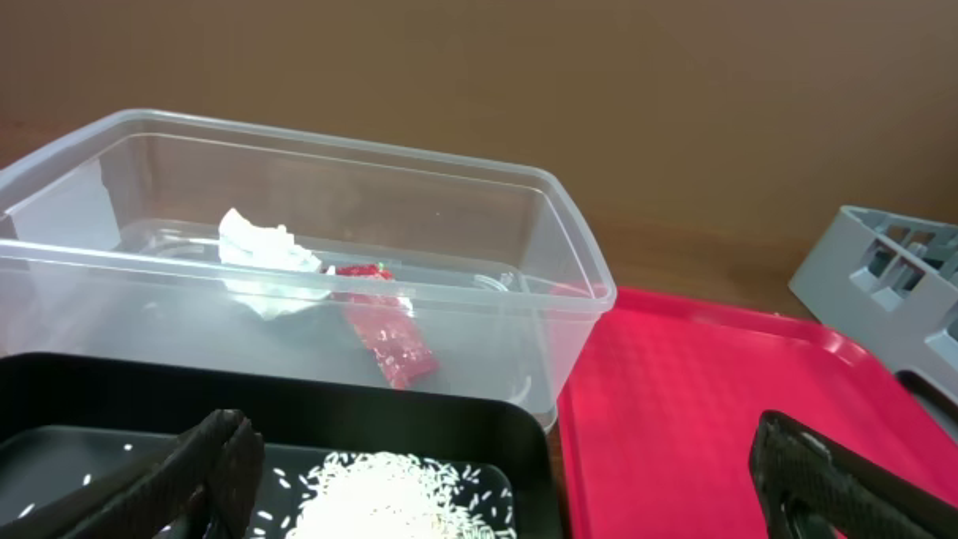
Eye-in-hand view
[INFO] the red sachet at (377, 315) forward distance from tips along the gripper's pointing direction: 14.3 centimetres
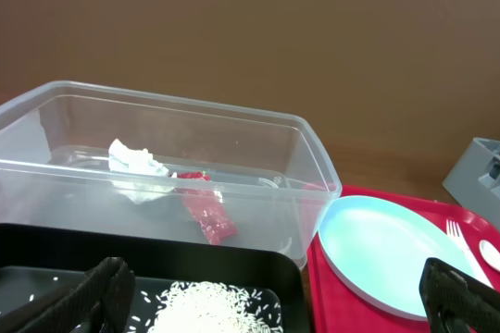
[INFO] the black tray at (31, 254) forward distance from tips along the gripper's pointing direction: 11.8 centimetres
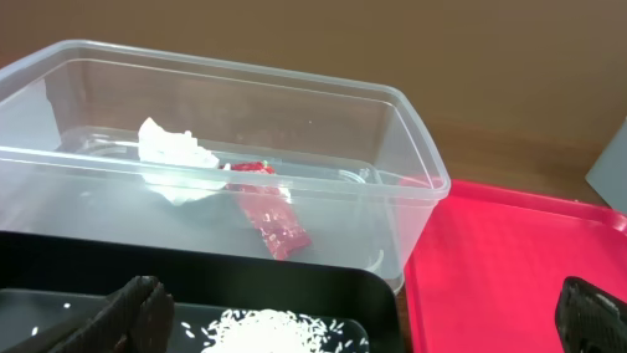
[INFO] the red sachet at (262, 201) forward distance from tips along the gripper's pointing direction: 14.3 centimetres
